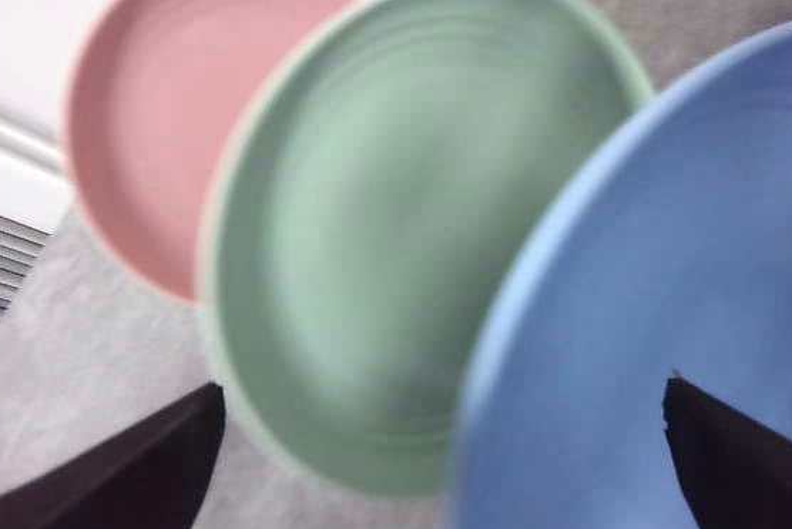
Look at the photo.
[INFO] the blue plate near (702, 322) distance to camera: 16.6 cm.
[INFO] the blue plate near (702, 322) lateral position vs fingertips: 6.6 cm right.
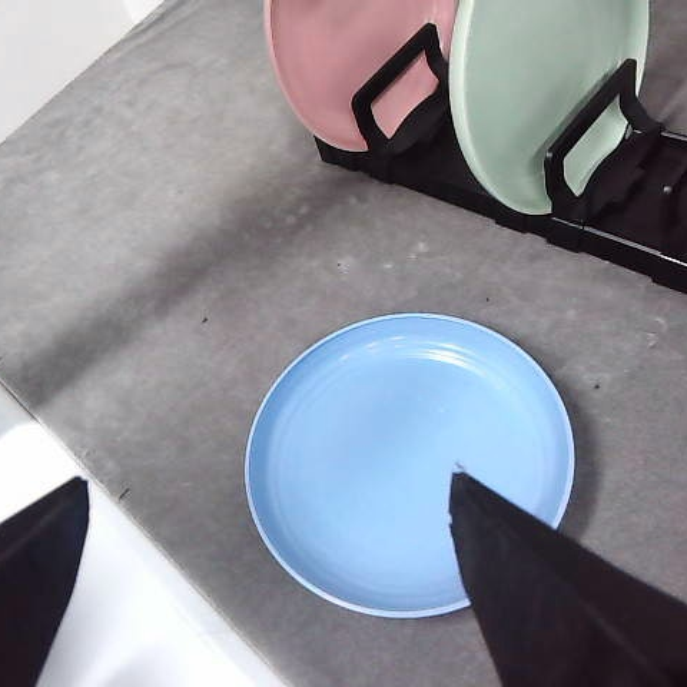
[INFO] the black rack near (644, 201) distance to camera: 45.3 cm.
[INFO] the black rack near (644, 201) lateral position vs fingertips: 26.2 cm right.
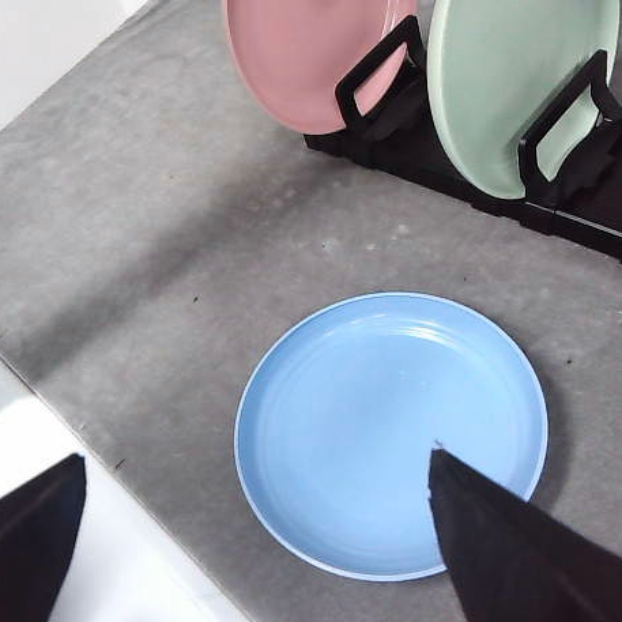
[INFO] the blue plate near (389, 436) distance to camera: 41.0 cm.
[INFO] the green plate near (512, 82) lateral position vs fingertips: 18.2 cm right.
